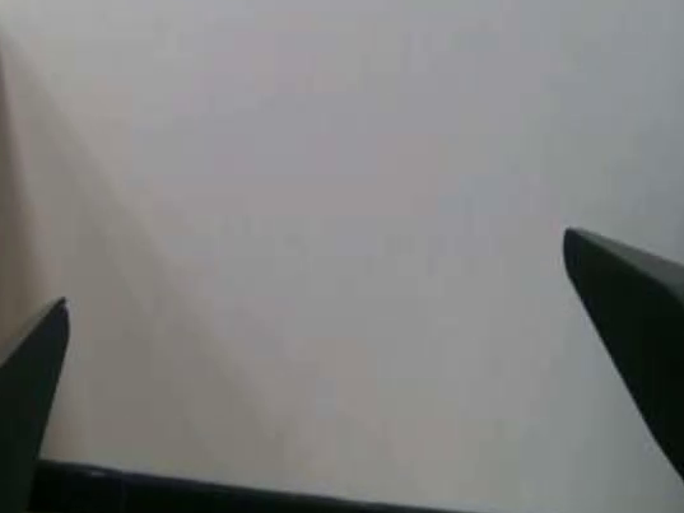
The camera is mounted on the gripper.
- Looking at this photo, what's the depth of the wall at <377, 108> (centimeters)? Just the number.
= 64.3
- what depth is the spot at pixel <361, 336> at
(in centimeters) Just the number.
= 70.5
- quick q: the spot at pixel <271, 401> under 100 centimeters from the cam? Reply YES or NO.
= YES
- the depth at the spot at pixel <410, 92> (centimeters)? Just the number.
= 64.2
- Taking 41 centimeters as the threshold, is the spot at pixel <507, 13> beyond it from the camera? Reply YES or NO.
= YES
